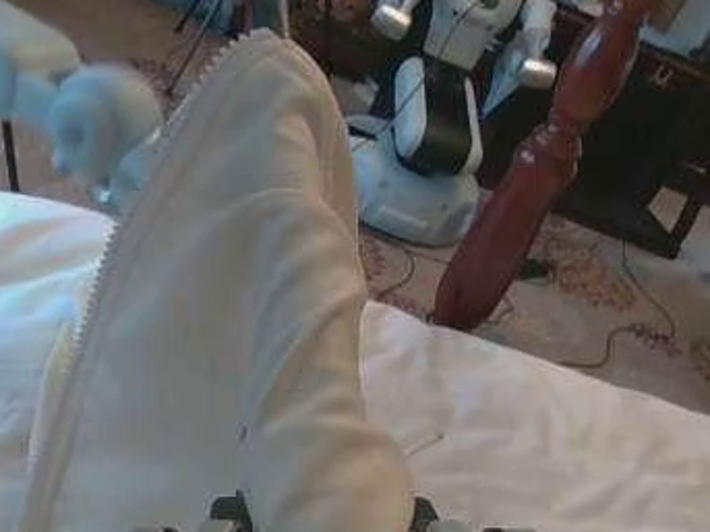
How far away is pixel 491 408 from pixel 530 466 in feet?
0.289

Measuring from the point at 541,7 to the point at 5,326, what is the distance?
245.0cm

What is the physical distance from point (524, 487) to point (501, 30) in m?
2.279

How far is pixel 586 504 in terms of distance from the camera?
0.872 meters

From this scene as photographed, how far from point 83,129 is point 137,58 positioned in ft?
9.257

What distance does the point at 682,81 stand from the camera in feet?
11.585

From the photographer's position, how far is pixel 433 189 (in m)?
2.762

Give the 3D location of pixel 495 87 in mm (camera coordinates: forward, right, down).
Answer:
(3226, 531, -676)

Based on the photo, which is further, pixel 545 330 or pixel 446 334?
pixel 545 330

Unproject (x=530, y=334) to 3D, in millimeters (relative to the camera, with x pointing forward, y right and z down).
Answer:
(2667, 561, 224)

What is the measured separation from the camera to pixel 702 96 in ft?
11.712

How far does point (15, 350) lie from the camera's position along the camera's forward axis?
0.722 metres

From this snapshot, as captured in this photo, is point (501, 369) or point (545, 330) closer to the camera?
point (501, 369)

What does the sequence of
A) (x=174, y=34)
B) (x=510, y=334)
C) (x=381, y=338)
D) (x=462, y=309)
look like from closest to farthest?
(x=381, y=338) < (x=462, y=309) < (x=510, y=334) < (x=174, y=34)

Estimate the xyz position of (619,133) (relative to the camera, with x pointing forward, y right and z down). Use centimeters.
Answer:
(373.2, 115.3, -57.5)

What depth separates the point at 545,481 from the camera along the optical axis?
0.876 meters

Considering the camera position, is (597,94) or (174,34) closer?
(597,94)

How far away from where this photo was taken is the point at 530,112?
342.9 cm

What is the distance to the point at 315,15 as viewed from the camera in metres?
3.938

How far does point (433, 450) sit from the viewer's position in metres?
0.845

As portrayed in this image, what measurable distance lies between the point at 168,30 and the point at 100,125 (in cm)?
331.0

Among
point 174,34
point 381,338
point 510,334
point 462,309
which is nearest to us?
point 381,338

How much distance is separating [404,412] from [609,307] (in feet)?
7.969
